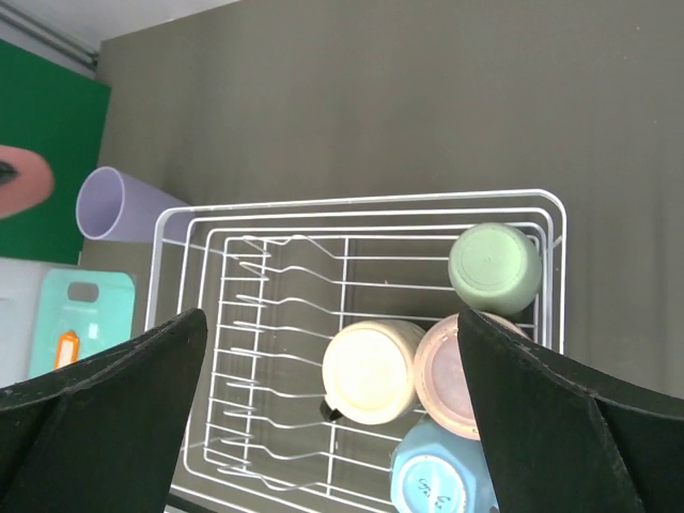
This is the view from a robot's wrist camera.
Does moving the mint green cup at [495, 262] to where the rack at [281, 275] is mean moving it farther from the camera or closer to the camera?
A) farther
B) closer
A

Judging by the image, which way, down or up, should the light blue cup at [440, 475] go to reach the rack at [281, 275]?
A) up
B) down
A

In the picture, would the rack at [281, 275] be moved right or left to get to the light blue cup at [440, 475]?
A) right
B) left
A

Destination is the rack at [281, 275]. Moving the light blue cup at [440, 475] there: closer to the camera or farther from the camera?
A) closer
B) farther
B

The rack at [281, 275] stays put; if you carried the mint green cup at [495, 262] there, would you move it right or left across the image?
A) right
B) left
B

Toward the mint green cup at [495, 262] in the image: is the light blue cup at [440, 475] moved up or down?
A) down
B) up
B

